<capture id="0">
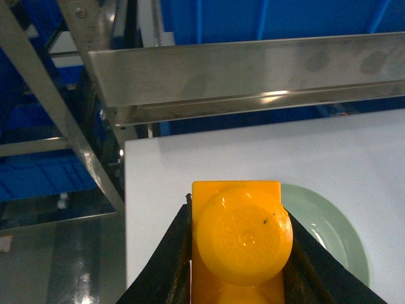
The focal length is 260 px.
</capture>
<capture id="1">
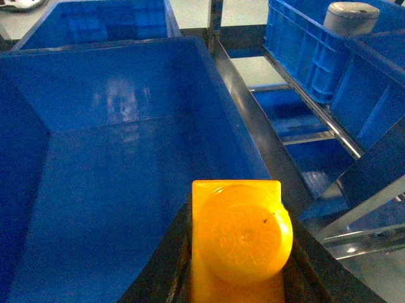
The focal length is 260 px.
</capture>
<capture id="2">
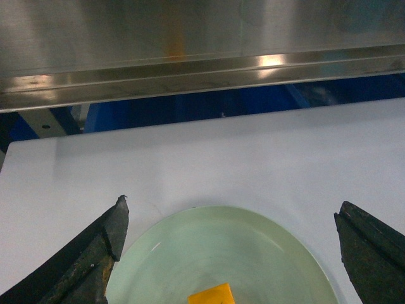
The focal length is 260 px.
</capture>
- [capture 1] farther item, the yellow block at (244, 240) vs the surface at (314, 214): The surface at (314, 214).
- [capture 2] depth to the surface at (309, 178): 267 mm.
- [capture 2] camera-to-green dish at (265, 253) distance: 219 mm.
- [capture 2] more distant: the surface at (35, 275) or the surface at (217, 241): The surface at (217, 241).
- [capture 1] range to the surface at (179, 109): 547 mm.
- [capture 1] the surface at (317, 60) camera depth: 604 mm.
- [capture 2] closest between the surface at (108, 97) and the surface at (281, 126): The surface at (108, 97).
